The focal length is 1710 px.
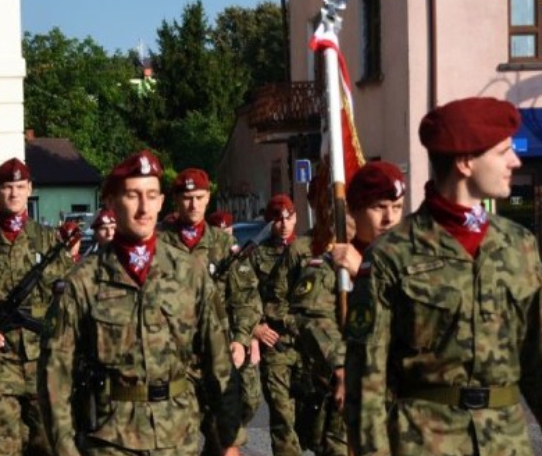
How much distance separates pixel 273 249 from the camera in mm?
11646

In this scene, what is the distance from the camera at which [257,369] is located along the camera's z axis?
446 inches

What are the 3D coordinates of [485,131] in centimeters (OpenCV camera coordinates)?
(59, -27, 471)

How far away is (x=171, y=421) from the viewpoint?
233 inches

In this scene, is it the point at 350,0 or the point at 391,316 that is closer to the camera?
the point at 391,316

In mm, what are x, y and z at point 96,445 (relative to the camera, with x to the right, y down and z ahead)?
(-599, 748, 5889)

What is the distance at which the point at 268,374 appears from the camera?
11.2 meters

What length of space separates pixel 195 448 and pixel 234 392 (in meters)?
0.24

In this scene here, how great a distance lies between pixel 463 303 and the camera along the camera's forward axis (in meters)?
4.70

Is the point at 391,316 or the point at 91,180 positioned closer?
the point at 391,316

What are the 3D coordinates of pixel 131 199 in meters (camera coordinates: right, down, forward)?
(-0.48, -0.10, 5.98)

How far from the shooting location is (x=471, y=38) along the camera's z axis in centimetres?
3507

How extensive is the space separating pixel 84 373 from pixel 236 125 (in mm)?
53465

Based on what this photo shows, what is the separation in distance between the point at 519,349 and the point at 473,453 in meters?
0.36

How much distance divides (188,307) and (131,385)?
0.34 metres

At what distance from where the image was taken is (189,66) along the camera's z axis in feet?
246

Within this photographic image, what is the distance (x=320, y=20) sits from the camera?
6.99m

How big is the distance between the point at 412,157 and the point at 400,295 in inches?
1193

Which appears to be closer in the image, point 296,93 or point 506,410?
point 506,410

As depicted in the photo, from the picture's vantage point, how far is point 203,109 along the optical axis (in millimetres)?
75122

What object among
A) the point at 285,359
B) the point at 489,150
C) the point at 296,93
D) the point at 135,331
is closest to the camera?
the point at 489,150

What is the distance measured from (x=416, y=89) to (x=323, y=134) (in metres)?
28.7

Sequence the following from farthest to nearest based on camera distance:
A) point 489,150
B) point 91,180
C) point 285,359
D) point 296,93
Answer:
point 91,180 → point 296,93 → point 285,359 → point 489,150
